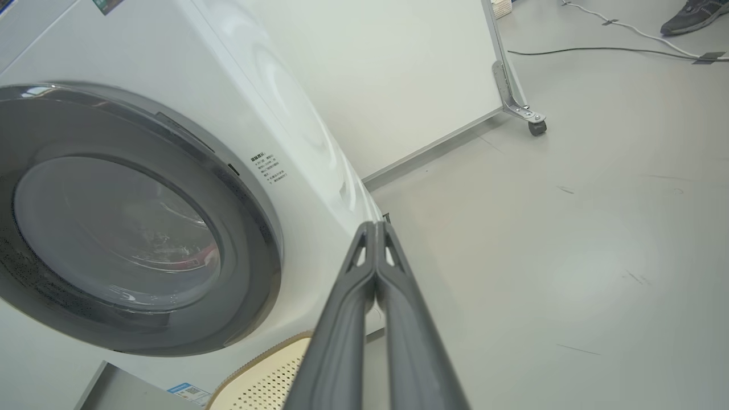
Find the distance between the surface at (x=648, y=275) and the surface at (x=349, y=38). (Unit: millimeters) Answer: 844 mm.
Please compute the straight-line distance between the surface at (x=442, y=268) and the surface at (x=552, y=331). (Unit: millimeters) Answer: 245 mm.
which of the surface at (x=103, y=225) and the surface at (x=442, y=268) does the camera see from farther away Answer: The surface at (x=442, y=268).
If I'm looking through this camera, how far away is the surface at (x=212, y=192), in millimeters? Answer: 345 mm.
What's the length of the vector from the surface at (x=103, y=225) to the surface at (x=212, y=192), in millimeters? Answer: 254 mm.
